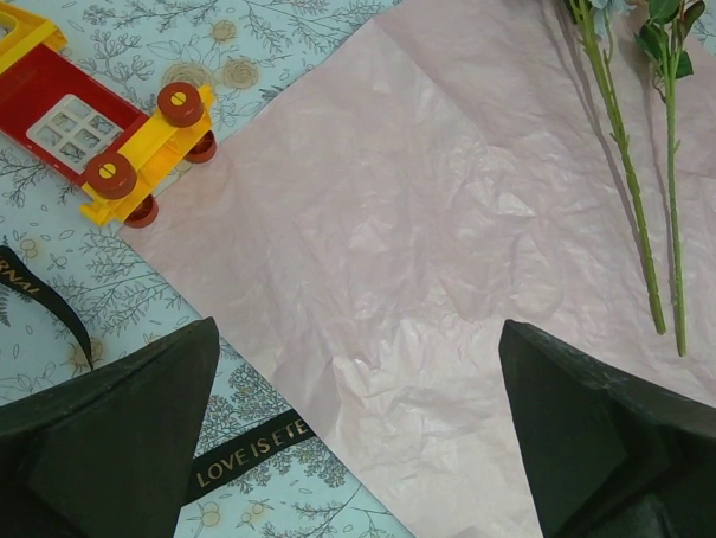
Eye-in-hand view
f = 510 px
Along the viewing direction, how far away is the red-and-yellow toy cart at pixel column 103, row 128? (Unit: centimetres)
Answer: approximately 36.5 centimetres
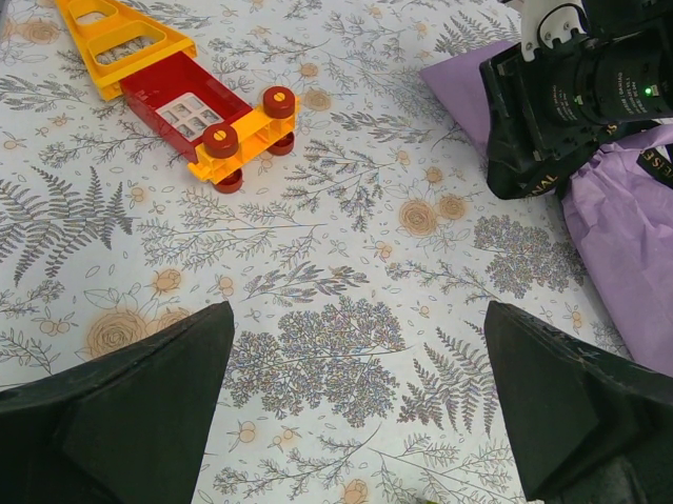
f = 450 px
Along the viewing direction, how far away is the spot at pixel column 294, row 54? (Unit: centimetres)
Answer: approximately 48.6 centimetres
